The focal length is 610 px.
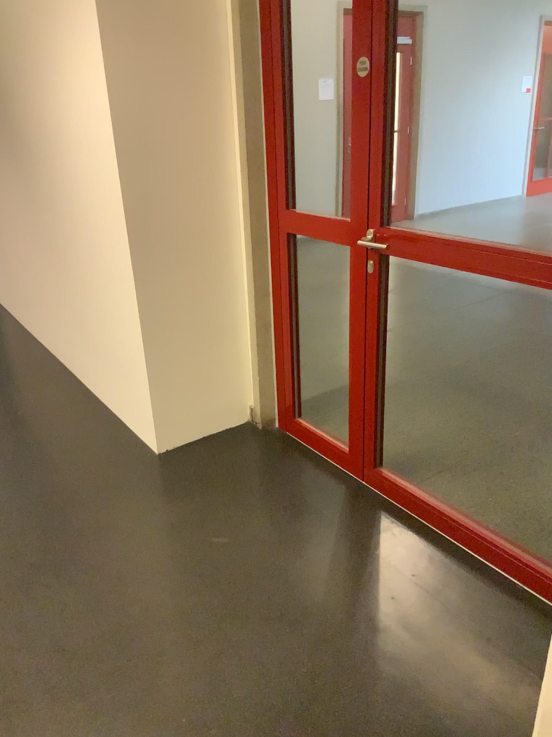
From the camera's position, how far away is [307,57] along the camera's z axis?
2.75 m

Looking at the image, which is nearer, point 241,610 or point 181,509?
point 241,610

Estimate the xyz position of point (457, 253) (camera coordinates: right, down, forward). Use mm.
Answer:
(571, -335, 1916)

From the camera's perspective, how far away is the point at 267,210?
2590 millimetres

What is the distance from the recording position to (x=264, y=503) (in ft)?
8.22

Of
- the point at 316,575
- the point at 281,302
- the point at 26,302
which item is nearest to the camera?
the point at 316,575

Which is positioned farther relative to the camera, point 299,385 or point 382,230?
point 299,385

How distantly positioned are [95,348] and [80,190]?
83 cm

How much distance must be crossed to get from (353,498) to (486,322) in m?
2.33

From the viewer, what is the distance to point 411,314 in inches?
180

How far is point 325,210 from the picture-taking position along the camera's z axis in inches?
119

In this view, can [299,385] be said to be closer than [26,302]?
Yes

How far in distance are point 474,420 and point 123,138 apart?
6.91ft

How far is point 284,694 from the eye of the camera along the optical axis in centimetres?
169

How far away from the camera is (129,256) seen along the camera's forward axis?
2.58 meters

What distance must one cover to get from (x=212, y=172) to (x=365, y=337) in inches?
39.0

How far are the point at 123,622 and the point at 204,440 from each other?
116 centimetres

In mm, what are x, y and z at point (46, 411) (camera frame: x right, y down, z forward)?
(-1262, 282, 3375)

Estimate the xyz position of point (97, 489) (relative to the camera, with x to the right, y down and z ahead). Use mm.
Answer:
(-766, 558, 2648)

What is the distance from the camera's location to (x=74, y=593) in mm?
2072

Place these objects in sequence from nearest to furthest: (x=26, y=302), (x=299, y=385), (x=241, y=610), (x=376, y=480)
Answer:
(x=241, y=610)
(x=376, y=480)
(x=299, y=385)
(x=26, y=302)

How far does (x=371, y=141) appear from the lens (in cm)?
205

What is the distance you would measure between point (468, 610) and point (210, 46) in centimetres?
228
